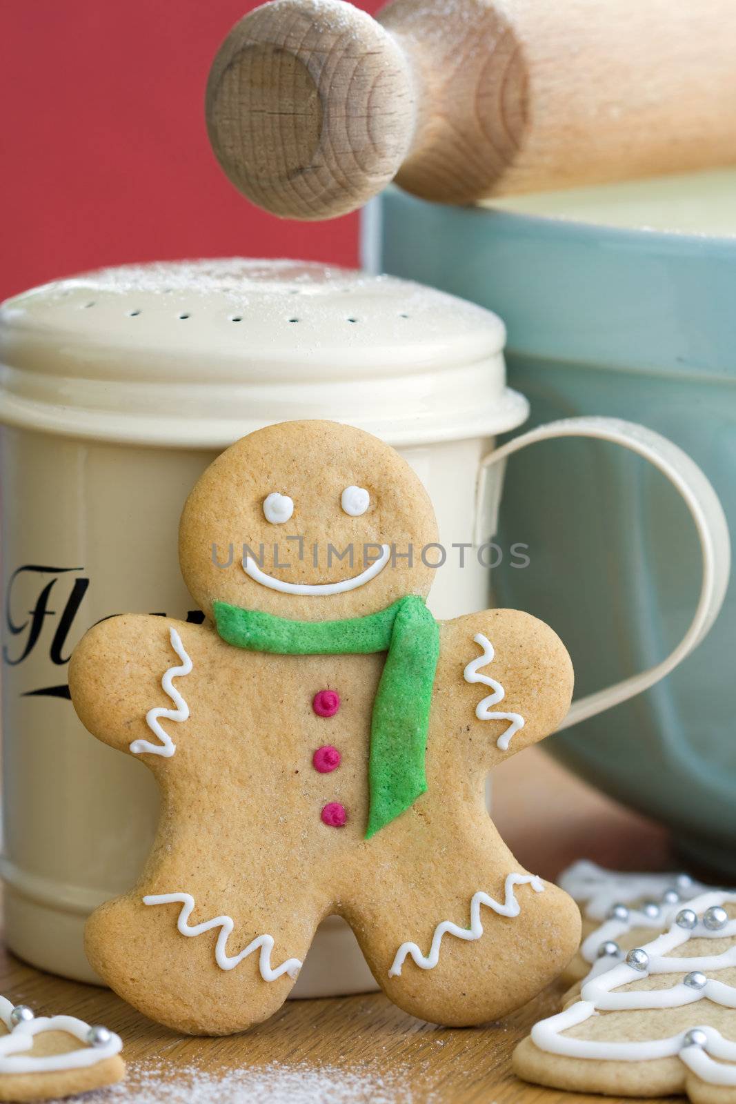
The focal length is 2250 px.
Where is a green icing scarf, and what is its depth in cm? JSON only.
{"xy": [392, 690], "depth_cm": 36.9}
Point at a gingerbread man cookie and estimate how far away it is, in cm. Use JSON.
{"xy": [321, 752], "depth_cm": 37.0}
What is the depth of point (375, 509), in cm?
37.2
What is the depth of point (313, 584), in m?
0.371
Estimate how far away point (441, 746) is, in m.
0.372
